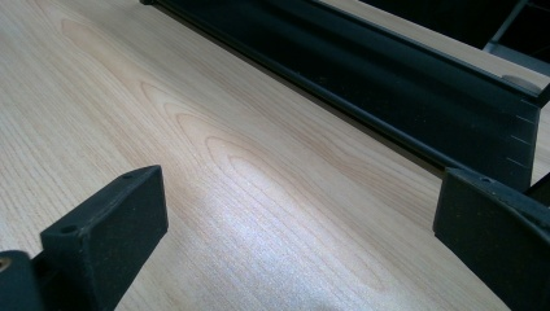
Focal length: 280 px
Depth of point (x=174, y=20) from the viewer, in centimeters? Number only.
40.7
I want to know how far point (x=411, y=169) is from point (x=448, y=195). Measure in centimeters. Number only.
19.1
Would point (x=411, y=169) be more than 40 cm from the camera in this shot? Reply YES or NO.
NO
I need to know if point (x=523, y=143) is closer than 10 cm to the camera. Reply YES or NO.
NO
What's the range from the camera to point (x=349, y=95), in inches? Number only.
12.2
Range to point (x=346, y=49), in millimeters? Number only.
398
